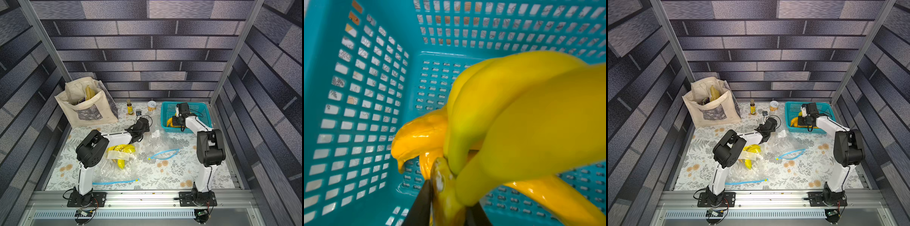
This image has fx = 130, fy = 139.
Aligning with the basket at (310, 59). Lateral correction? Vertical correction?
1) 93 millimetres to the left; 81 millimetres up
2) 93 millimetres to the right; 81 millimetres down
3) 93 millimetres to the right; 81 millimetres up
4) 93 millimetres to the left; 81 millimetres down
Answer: 1)
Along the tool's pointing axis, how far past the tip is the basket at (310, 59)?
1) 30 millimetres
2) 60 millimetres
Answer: 1)
